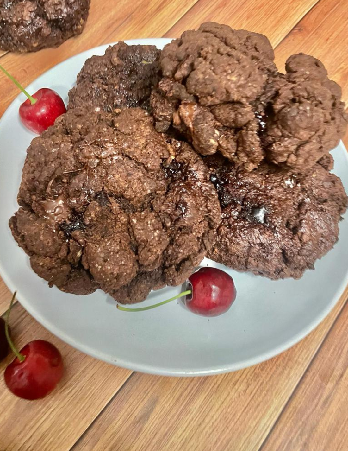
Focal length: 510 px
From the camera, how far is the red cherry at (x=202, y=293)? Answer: 9.1 inches.
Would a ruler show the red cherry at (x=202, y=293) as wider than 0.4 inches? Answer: Yes.
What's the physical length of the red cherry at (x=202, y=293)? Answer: 2.2 inches.
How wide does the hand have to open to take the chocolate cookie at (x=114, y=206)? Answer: 3.1 inches.
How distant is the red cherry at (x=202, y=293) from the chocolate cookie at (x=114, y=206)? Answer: 2.3 inches.
